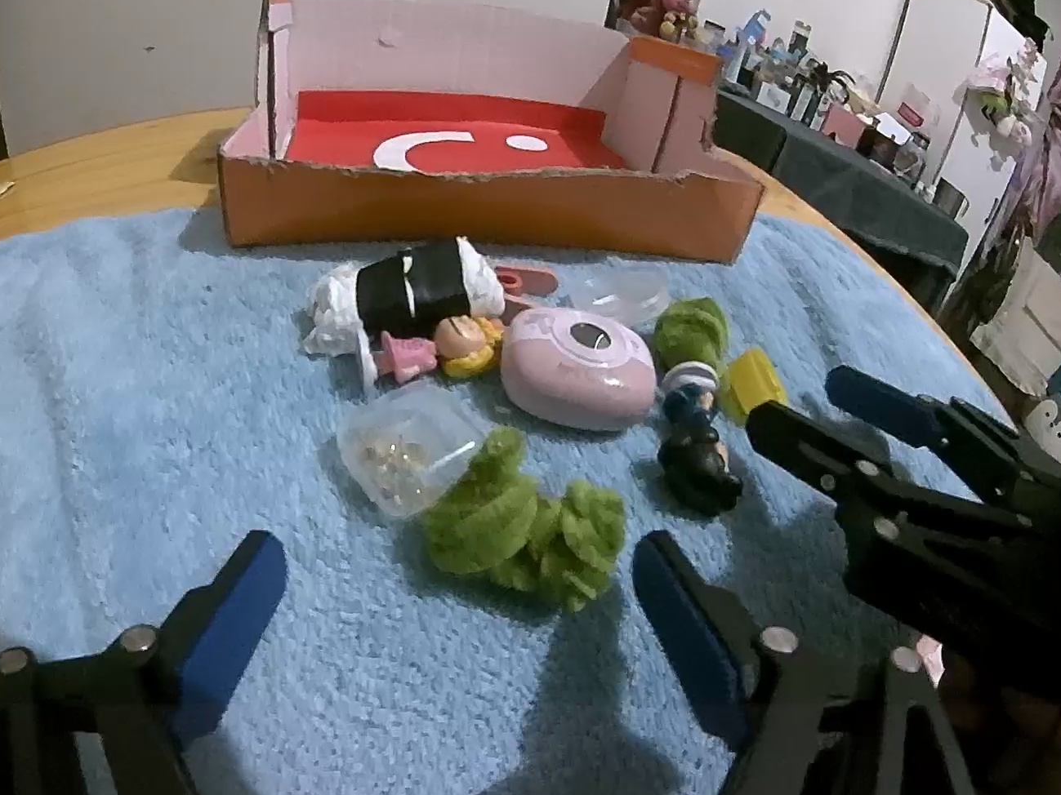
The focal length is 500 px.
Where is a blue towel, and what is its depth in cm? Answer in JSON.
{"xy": [73, 430], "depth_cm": 12.8}
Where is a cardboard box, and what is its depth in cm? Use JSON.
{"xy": [618, 110], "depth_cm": 36.3}
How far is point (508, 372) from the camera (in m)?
0.151
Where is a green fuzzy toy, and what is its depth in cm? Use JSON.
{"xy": [491, 522], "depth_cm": 10.7}
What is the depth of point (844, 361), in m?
0.205
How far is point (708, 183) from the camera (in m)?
0.199
